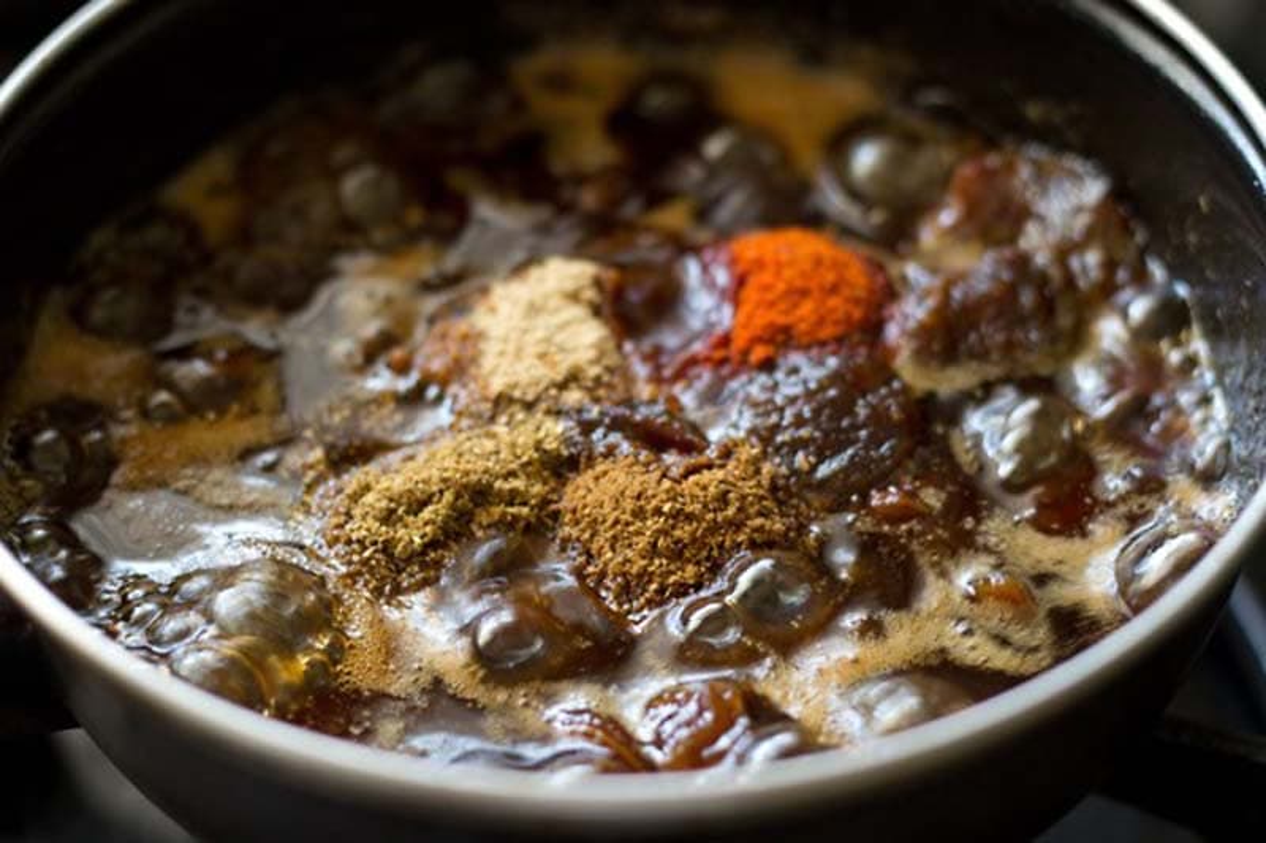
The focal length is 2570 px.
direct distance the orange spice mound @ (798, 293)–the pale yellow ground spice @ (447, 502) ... 7.6 cm
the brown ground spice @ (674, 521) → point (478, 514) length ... 3.1 cm
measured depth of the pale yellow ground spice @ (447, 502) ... 40.7 cm
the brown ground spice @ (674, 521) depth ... 40.3 cm
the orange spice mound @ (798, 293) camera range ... 44.2 cm
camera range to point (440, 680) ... 39.0 cm
